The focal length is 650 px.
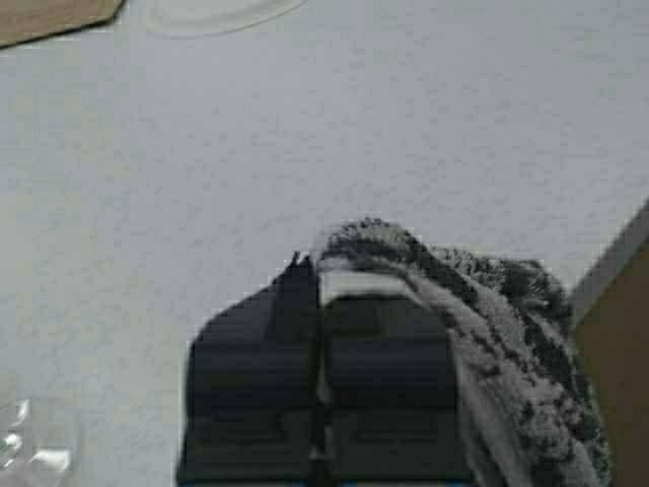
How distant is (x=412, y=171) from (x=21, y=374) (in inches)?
9.63

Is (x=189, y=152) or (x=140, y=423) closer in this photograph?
(x=140, y=423)

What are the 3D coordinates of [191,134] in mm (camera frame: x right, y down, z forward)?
(-118, -70, 496)

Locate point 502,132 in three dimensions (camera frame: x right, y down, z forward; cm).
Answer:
(10.0, -6.1, 41.8)

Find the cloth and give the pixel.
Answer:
(498, 345)

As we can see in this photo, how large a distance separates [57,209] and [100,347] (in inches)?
5.93

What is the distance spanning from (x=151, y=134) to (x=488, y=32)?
28.1 centimetres

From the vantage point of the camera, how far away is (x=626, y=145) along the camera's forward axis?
384mm

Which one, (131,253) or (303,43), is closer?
(131,253)

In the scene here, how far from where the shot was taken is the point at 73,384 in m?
0.32

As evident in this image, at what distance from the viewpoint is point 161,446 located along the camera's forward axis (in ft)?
0.94

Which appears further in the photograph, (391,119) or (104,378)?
(391,119)

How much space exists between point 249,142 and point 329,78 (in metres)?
0.10

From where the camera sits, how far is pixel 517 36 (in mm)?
516

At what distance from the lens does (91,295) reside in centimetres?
37.2

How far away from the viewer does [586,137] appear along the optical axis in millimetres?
398

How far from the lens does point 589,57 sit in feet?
1.54

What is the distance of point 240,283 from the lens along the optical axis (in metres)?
0.36
